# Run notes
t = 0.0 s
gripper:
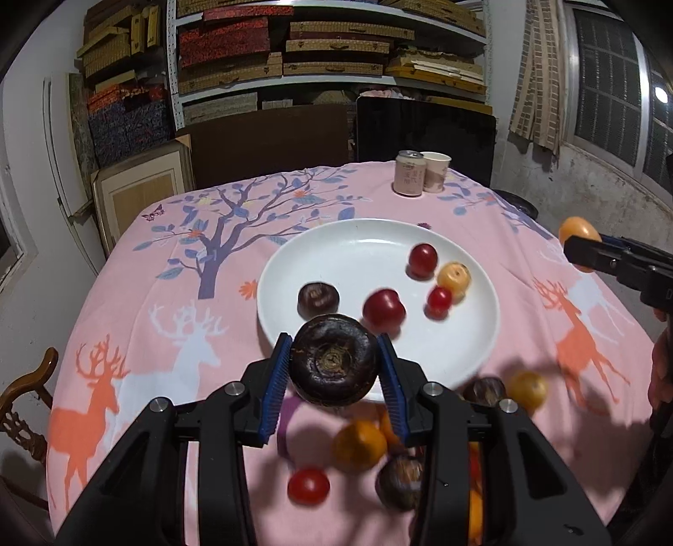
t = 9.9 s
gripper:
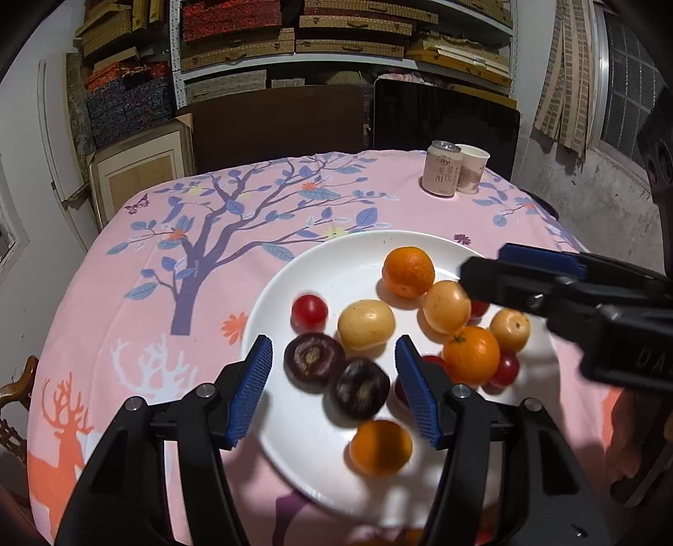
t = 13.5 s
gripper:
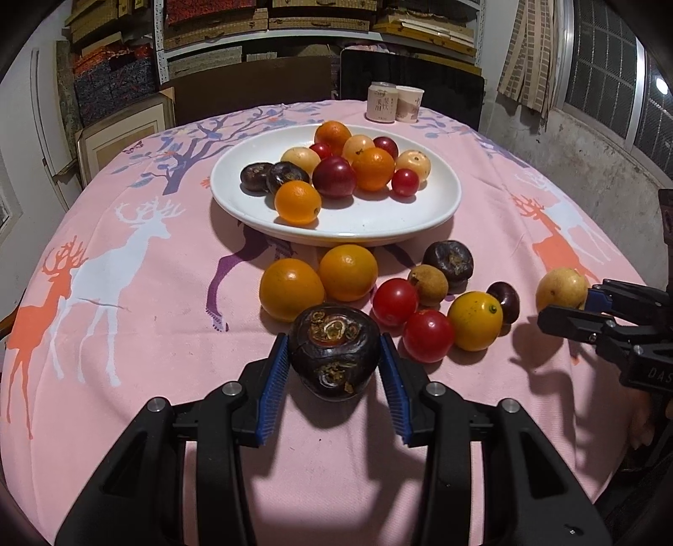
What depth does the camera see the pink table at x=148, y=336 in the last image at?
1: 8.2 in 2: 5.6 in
2
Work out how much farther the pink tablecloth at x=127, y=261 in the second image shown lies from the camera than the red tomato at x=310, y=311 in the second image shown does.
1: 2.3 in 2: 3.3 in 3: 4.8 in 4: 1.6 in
2
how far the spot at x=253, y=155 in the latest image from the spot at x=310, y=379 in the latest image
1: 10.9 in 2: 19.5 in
1
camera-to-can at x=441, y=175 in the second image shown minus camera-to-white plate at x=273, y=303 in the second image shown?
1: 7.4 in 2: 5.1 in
1
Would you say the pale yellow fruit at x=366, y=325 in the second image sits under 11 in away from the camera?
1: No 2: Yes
2
